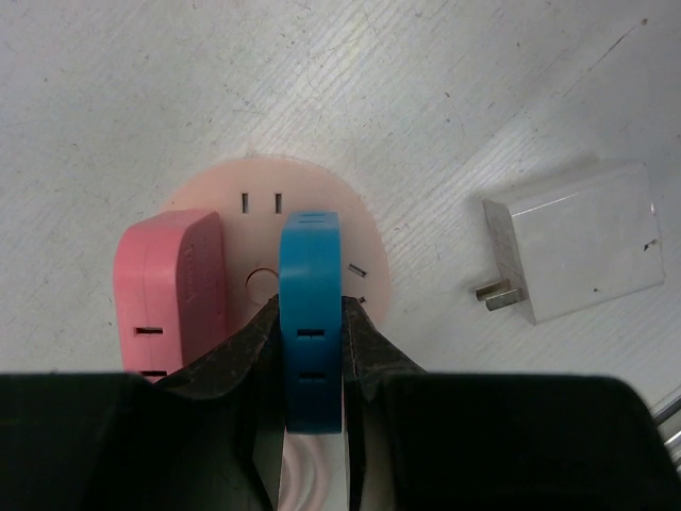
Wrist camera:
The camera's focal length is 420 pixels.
Prompt: So how far away from us is the point at (384, 227) in this picture?
[a] 13.2 cm
[b] 19.1 cm
Response: [b]

Prompt: Would the point at (309, 18) be more than 39 cm from the camera in this shot?
[a] No
[b] Yes
Response: [a]

Prompt: The point at (245, 385) and the point at (469, 21): which one is nearer to the camera?
[a] the point at (245, 385)
[b] the point at (469, 21)
Response: [a]

Prompt: For this image, determine the depth of the point at (478, 241).
[a] 19.4 cm
[b] 11.5 cm
Response: [a]

Prompt: How far is the point at (516, 61) from where the picture was taken?
[a] 17.5 cm
[b] 9.3 cm
[c] 32.9 cm
Response: [a]

Prompt: Please tell me the depth of the point at (109, 127) as seen from the camera.
[a] 10.4 cm
[b] 17.8 cm
Response: [b]

Prompt: In the actual world, the point at (245, 385) is how far from the point at (516, 61)?
[a] 32.4 cm
[b] 60.2 cm
[c] 17.4 cm
Response: [c]

